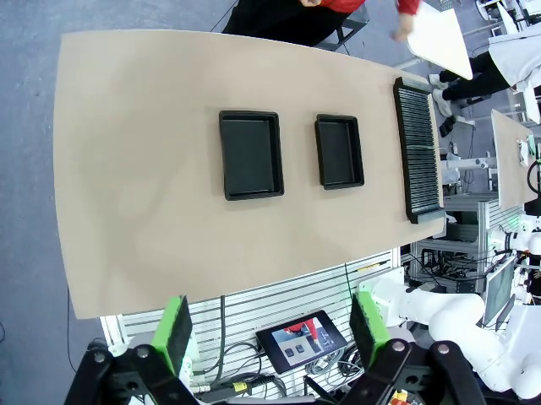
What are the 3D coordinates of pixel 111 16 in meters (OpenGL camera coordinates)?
(-0.822, 0.984, -1.198)

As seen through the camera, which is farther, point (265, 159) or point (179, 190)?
point (265, 159)

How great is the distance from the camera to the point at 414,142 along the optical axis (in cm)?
91.6

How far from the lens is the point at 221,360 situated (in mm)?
735

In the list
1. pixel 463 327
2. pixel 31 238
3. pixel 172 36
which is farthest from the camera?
pixel 31 238

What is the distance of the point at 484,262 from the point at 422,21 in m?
1.47

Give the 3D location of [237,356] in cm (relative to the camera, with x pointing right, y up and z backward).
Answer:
(-9.7, -43.5, -81.0)

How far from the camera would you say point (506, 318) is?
1.72 metres

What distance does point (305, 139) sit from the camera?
2.425 feet

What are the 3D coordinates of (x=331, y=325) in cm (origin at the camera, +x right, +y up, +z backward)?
(19.2, -37.2, -89.5)

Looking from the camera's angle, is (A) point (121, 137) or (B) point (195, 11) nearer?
(A) point (121, 137)

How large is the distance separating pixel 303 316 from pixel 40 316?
1262 millimetres

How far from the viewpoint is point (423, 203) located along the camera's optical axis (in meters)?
0.94

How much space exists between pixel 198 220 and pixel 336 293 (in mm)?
573

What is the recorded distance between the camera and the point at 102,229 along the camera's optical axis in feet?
1.73

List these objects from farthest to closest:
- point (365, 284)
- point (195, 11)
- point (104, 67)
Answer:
point (195, 11) → point (365, 284) → point (104, 67)

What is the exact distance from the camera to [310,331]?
86.5 cm

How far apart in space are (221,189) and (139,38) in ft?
1.26

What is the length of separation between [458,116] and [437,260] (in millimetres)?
1591

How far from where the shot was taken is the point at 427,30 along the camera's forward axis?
3.407 feet

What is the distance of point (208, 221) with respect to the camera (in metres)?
0.63

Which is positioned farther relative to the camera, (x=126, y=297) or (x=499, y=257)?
(x=499, y=257)

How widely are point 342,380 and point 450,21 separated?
5.748 feet
